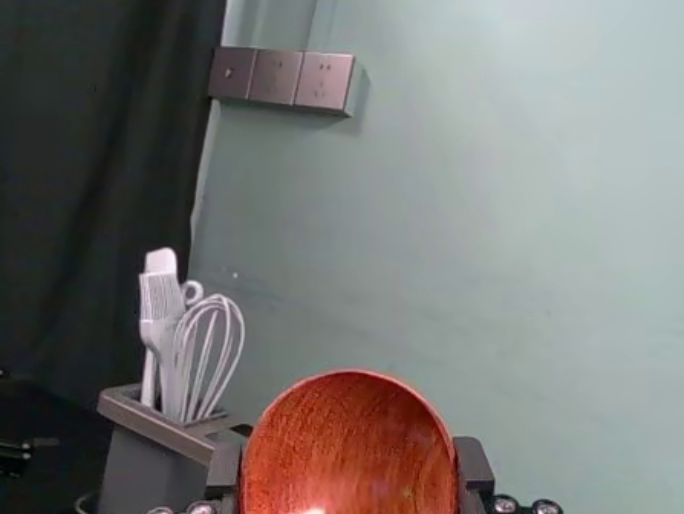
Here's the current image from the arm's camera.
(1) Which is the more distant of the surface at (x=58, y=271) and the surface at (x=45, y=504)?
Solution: The surface at (x=58, y=271).
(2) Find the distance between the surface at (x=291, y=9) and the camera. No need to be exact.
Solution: 98 cm.
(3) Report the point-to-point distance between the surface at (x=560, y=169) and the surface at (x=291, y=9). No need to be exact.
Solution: 50 cm.
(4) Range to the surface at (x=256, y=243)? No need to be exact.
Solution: 99 cm.
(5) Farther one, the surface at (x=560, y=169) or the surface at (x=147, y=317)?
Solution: The surface at (x=560, y=169).
